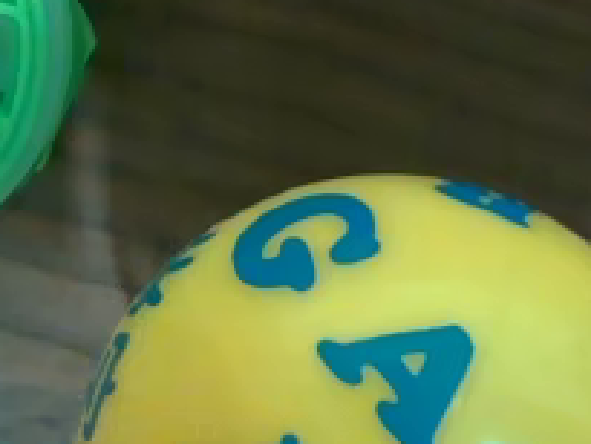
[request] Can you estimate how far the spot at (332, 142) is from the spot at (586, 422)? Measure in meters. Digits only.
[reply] 0.061
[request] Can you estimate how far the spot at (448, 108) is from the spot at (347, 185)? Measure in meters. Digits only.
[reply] 0.040
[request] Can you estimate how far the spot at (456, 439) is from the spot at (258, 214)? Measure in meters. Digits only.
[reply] 0.031
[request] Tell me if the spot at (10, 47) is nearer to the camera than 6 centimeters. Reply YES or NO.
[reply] NO
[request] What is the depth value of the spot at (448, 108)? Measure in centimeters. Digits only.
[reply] 12.5
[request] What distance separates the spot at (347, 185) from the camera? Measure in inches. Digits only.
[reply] 3.6
